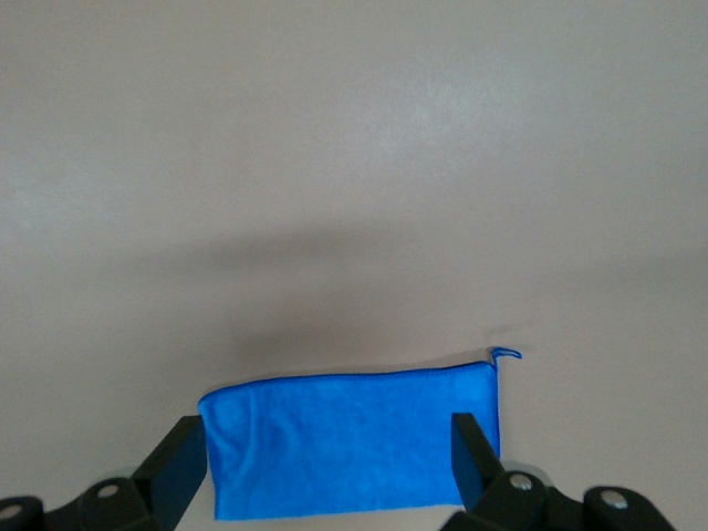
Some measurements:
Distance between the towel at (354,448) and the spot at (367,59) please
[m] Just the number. 0.360
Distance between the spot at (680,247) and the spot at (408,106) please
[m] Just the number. 0.268
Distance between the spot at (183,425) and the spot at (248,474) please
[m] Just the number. 0.337
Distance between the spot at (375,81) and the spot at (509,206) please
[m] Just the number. 0.155
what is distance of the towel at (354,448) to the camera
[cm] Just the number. 42.5
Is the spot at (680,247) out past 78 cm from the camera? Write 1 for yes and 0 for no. 0
